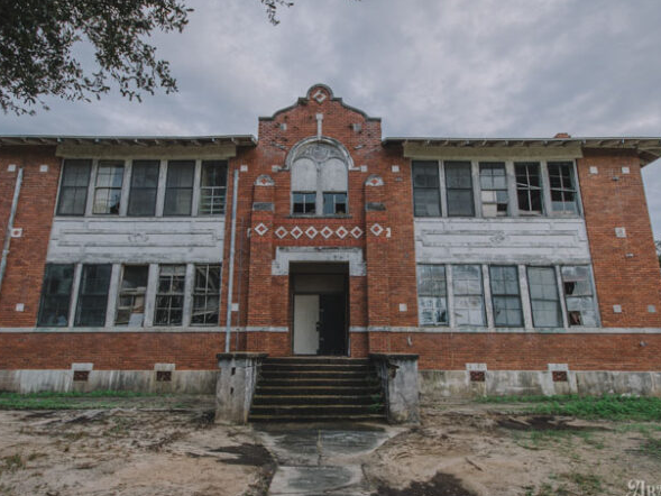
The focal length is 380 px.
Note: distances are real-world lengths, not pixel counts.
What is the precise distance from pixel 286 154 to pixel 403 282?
5591 millimetres

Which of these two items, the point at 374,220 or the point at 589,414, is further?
the point at 374,220

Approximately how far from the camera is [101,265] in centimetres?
1164

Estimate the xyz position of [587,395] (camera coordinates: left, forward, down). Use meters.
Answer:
(-7.31, 10.83, 4.21)

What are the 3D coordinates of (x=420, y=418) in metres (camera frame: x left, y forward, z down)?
(-1.91, 8.05, 3.63)

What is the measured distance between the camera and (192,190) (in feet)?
40.3

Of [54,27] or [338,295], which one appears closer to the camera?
[54,27]

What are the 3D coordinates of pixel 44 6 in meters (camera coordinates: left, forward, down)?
(3.86, 5.03, -3.25)

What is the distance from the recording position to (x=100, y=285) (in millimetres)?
11506

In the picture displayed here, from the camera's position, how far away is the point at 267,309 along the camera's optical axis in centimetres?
1096

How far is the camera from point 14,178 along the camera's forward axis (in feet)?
39.3

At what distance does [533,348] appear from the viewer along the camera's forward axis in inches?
441

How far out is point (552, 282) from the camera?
38.7 feet

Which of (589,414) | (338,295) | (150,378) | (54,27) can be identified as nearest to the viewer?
(54,27)

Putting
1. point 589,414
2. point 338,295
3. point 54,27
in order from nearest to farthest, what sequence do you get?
point 54,27 → point 589,414 → point 338,295

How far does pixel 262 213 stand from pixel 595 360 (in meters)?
10.8

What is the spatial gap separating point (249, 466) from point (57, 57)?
6.98 m

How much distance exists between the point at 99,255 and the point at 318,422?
8.67m

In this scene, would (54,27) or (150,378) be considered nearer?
(54,27)

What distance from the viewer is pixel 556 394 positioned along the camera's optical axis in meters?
10.8

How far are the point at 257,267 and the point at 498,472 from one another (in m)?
8.05

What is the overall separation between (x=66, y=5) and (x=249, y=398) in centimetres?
770

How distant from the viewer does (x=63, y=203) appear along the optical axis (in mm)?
12075
